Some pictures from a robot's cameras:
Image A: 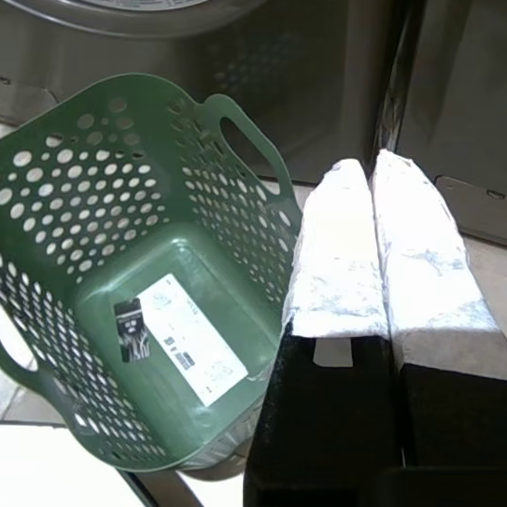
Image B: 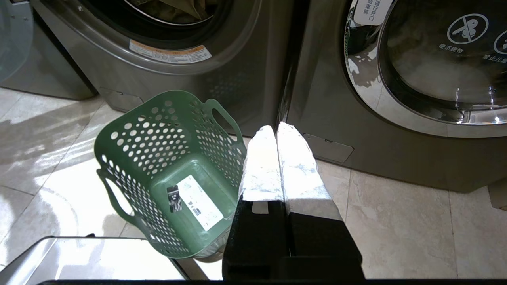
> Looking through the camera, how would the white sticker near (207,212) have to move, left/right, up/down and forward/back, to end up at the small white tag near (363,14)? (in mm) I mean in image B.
Right: 350 mm / up: 459 mm / back: 386 mm.
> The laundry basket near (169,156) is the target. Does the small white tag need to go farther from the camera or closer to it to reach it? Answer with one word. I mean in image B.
Farther.
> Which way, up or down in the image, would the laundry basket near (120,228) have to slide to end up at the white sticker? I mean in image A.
Down.
